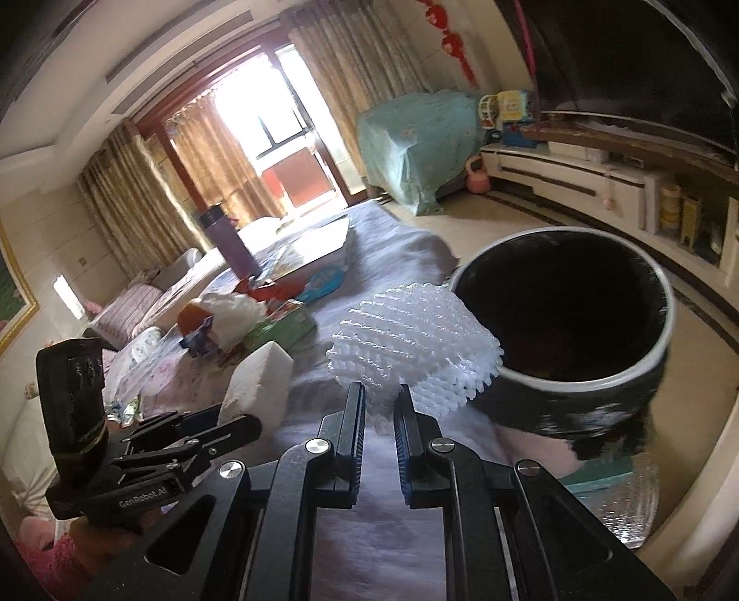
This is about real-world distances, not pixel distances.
Please give distance of pixel (197, 189) from pixel (422, 100). No need to be exact.
They're about 6 ft apart.
Taking pixel (578, 123) as the closer one, how much farther is pixel (183, 215)? No need to be exact.
It's 3 ft farther away.
How far is pixel (168, 193) from where the picture was taken? No need to be exact.
That's 5 ft.
For this image, determine the depth of pixel (422, 100). No need to be exact.
Around 5 ft.
Nearer to camera: pixel (426, 203), or pixel (197, 189)?
Pretty sure it's pixel (426, 203).
What is the depth value of pixel (371, 161)? No need to be exact.
That's 6 ft.
